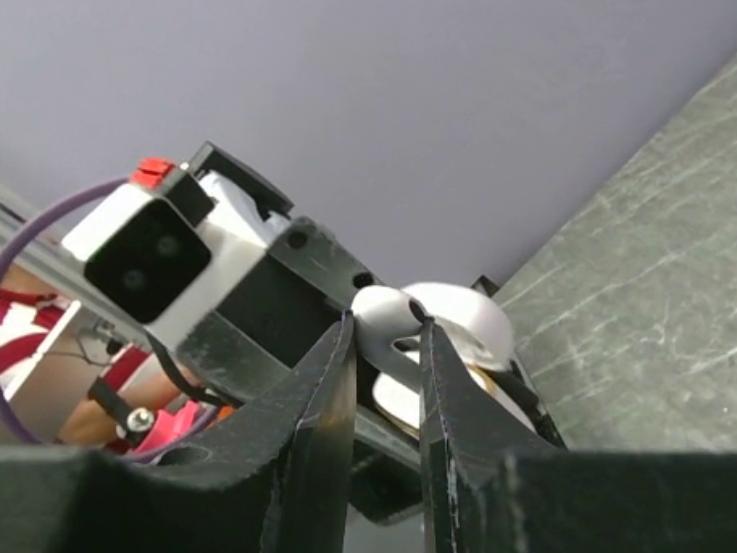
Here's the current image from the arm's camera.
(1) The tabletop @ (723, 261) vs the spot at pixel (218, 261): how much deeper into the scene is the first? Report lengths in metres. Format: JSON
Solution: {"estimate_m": 0.241}
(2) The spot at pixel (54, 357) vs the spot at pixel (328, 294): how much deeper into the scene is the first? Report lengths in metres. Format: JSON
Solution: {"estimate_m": 0.710}
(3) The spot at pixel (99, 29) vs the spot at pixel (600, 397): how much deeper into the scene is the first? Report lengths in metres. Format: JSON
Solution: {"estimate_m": 0.149}
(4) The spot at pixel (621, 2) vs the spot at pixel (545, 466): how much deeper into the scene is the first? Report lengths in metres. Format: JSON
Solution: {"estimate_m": 0.649}
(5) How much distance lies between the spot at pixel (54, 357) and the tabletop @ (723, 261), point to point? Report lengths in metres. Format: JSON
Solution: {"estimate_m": 0.877}
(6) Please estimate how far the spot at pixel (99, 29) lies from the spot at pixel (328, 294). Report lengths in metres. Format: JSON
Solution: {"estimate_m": 0.583}
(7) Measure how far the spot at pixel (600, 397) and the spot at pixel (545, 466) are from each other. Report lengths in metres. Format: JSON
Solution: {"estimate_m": 0.539}
